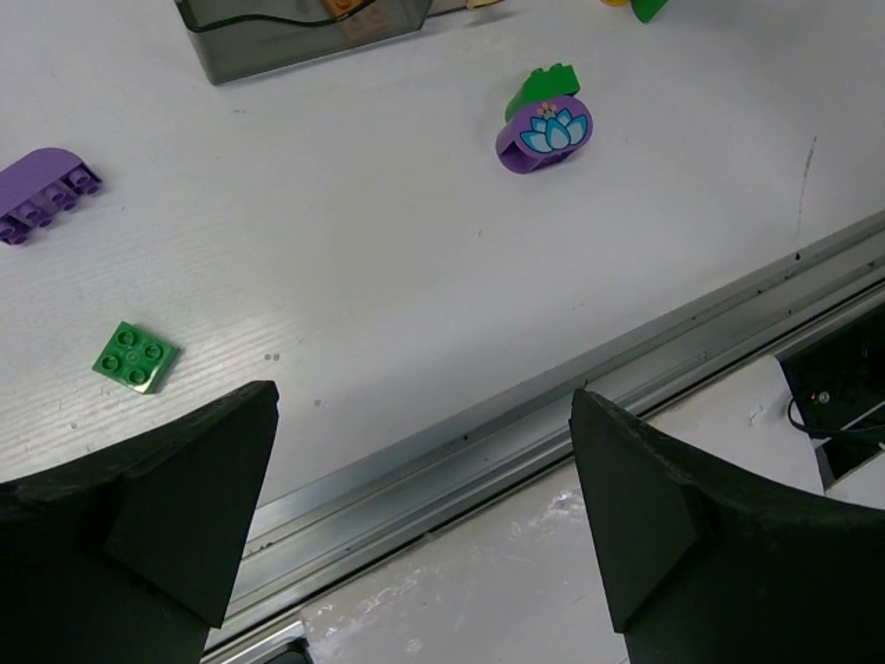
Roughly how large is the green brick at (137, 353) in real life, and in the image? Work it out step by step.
Physical size ≈ 3.1 cm
Endpoints: (123, 384), (148, 333)
Size in pixels = √((148 - 123)² + (384 - 333)²) = 57 px
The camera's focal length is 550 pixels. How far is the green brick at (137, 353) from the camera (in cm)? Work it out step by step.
Depth = focal length × physical size / size in pixels = 550 × 3.1 / 57 = 29.9 cm
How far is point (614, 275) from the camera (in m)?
0.411
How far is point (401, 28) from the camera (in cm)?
37.2
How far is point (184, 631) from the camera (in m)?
0.099
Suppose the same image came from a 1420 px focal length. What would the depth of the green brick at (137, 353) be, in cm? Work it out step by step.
Depth = focal length × physical size / size in pixels = 1420 × 3.1 / 57 = 77.2 cm
